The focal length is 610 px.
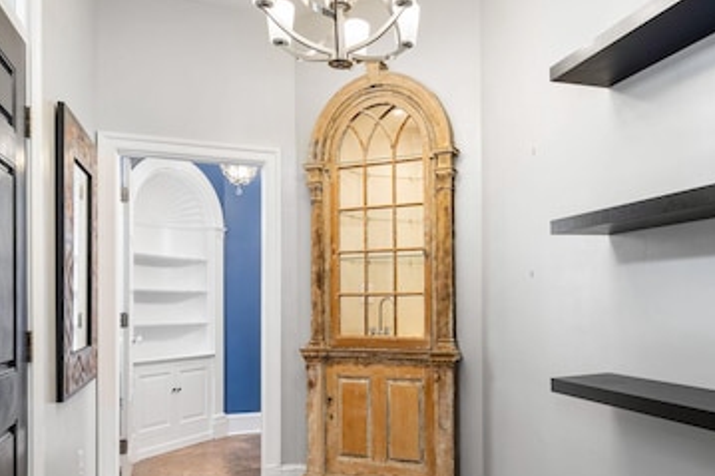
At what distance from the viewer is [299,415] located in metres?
3.73

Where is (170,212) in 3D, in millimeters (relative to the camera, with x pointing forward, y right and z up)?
(5684, -1639, 206)

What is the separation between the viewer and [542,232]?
8.94ft

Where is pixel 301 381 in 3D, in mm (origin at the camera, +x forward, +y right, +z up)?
(3740, -331, -894)

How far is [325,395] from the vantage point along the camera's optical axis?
357 centimetres

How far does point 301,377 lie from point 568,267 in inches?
74.5

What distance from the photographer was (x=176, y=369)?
5.24m

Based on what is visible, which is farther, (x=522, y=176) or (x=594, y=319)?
(x=522, y=176)

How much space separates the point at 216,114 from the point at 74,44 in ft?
2.89

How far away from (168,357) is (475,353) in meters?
3.05

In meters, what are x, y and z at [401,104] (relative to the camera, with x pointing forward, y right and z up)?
(3.53, 0.27, 0.75)

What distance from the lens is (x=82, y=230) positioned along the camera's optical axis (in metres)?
3.19

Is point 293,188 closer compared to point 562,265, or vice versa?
point 562,265

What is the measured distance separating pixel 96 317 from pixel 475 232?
2.09 metres

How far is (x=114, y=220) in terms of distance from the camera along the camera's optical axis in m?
3.65

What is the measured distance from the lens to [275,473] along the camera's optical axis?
369cm

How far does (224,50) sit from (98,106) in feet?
2.61

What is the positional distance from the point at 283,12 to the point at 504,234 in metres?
1.46

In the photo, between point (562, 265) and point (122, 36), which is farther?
point (122, 36)

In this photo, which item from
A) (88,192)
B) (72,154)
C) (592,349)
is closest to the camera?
(592,349)

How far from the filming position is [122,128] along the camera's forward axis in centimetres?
369

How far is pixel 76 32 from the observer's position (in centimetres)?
319

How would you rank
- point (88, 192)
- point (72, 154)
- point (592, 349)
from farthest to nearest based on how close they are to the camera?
point (88, 192), point (72, 154), point (592, 349)
